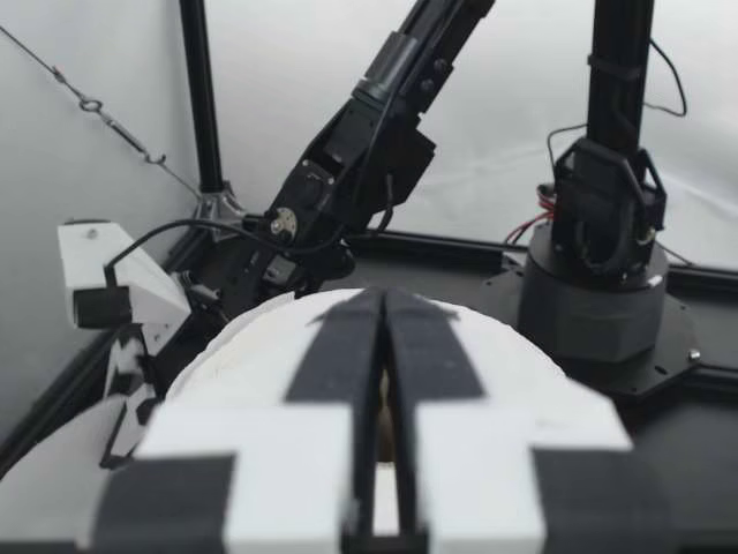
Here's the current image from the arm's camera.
Need depth of point [182, 267] from the camera. 74.9 centimeters.
From where this photo was taken, how far away is point [337, 99]? 80.7 centimeters.
Would you say point [202, 232] sits under 100 centimeters away from the camera? Yes.
Quick check: how far is point [182, 267] from point [337, 99]? 24.6 centimeters.
